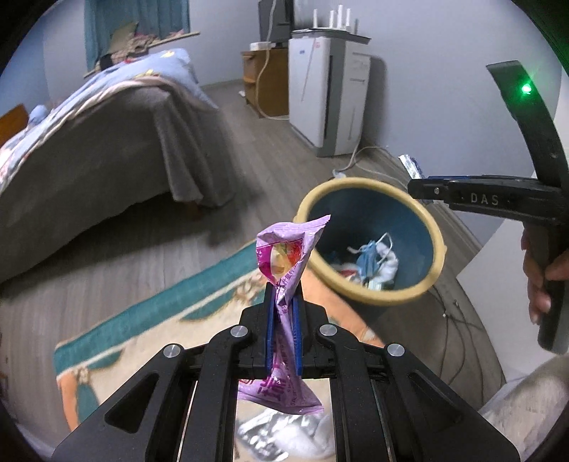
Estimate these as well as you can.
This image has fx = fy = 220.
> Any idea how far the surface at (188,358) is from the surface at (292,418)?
Around 202 millimetres, point to point.
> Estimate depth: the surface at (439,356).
The surface at (439,356) sits about 391 millimetres away.
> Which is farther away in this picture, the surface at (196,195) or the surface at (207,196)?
The surface at (207,196), I'd say.
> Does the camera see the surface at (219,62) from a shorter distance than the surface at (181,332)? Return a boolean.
False
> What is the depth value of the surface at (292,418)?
Roughly 180 millimetres.
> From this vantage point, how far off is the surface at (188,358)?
The depth is 64 millimetres.
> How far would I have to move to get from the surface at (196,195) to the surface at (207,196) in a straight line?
It comes to 102 millimetres.
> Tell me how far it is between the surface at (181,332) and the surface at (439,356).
Roughly 579 millimetres in a straight line.
